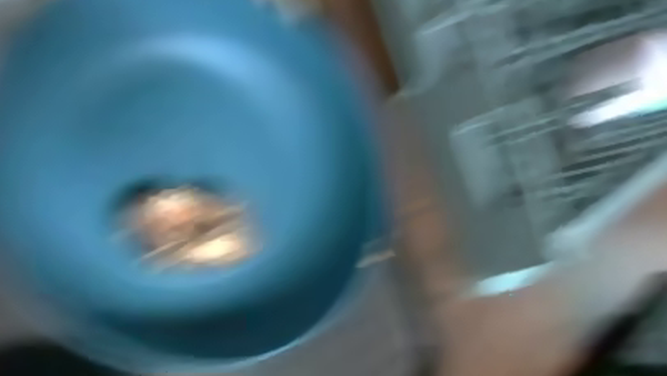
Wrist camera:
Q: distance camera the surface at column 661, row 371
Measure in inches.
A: 16.1in
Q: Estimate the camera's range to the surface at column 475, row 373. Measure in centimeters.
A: 40.2cm
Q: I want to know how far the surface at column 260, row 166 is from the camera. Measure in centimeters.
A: 33.9cm
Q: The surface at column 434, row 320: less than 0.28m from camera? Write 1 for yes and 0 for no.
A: 0
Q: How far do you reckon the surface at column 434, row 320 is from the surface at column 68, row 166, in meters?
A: 0.253m
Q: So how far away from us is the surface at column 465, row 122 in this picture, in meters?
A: 0.361m
